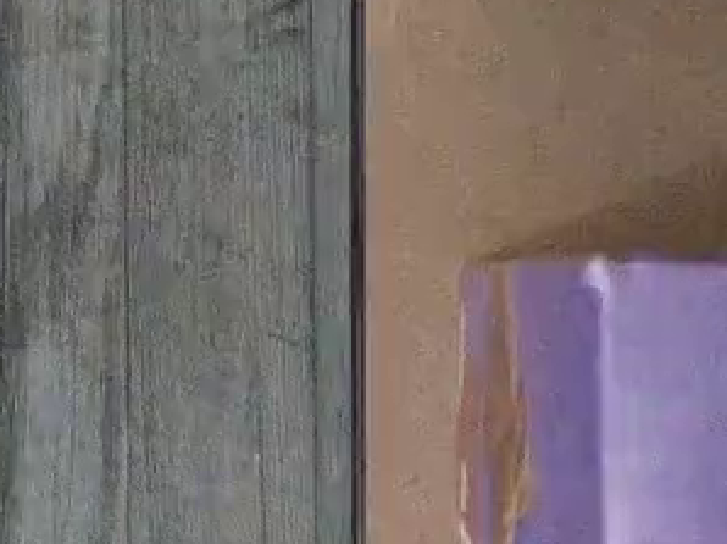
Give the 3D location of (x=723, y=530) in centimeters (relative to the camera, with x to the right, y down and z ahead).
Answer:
(2.4, 1.8, 9.9)

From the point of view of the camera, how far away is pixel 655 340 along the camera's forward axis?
3.96 inches

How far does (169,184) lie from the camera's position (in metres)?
0.37

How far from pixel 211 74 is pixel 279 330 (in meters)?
0.07

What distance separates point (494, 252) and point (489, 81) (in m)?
0.04

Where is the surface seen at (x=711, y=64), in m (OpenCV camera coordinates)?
(0.072, -0.043, 0.300)

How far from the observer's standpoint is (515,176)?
303 millimetres

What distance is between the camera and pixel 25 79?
37.4 cm

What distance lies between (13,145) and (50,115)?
0.039 feet

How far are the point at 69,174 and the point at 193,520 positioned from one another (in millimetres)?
93

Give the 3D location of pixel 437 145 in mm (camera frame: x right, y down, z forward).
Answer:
(15, -26, 303)

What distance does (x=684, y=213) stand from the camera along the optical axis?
30.1cm

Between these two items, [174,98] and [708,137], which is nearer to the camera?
[708,137]

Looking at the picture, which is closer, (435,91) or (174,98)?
(435,91)

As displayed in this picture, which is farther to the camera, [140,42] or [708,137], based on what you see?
[140,42]

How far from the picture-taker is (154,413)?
0.37 meters

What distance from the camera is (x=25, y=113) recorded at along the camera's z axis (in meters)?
0.37

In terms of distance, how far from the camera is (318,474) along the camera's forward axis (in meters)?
0.37

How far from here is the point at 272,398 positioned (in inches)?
14.73

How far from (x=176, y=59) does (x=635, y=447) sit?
0.945ft
